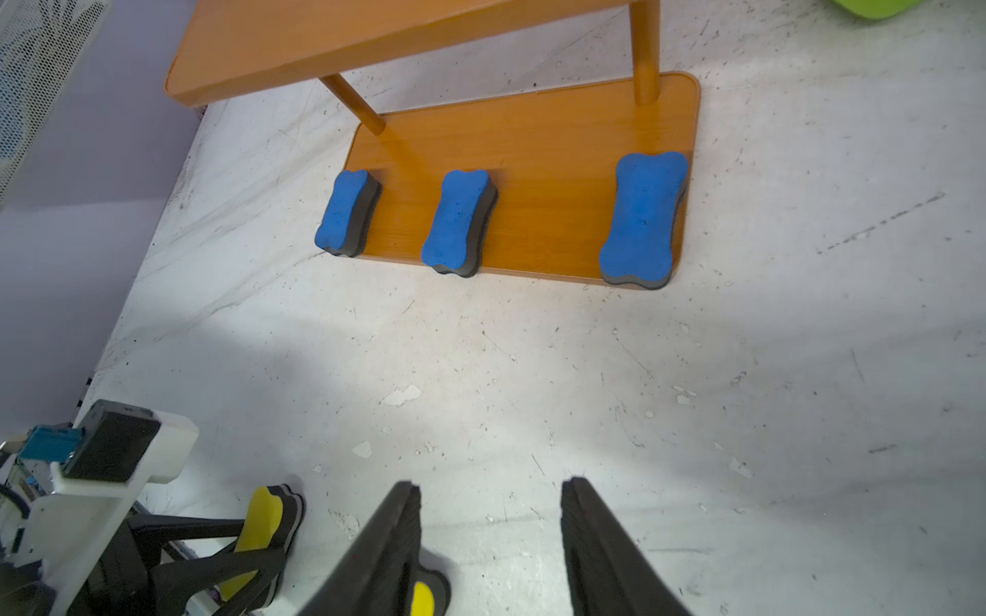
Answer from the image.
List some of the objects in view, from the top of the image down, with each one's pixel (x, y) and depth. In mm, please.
blue sponge eraser: [343, 230], 288 mm
blue sponge eraser: [454, 243], 238 mm
blue sponge eraser: [637, 250], 186 mm

